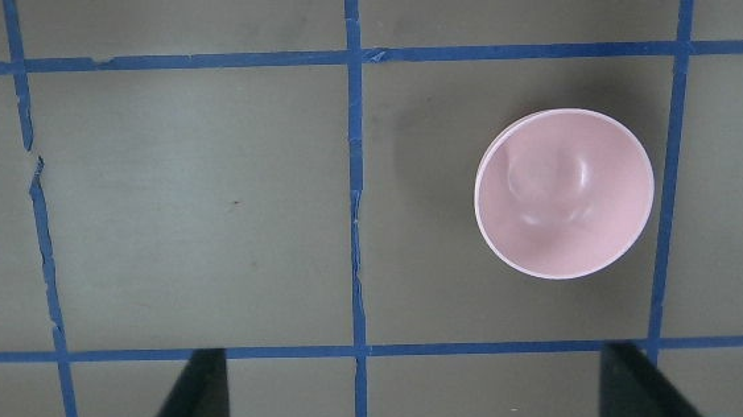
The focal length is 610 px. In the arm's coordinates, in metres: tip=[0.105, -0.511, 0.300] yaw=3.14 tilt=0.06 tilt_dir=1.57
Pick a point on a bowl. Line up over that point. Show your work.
Bowl: pixel (565, 180)
Going straight down, the gripper lands at: (383, 149)
Gap right in the image: about 0.135 m
Gap up in the image: about -0.026 m
Image right, in the arm's axes = (cos(yaw), sin(yaw)) = (cos(3.14), sin(3.14)) = (-1.000, 0.002)
Image up, in the arm's axes = (-sin(yaw), cos(yaw)) = (-0.002, -1.000)
Move = gap right * image right + gap up * image up = 0.135 * (-1.000, 0.002) + (-0.026) * (-0.002, -1.000) = (-0.135, 0.026) m
New position = tip + move = (0.105, -0.511) + (-0.135, 0.026) = (-0.030, -0.485) m
Length of the move = sqrt((-0.135)^2 + 0.026^2) = 0.137 m
Lined up to begin with (within 0.02 m)? 0.137 >= 0.02, so no
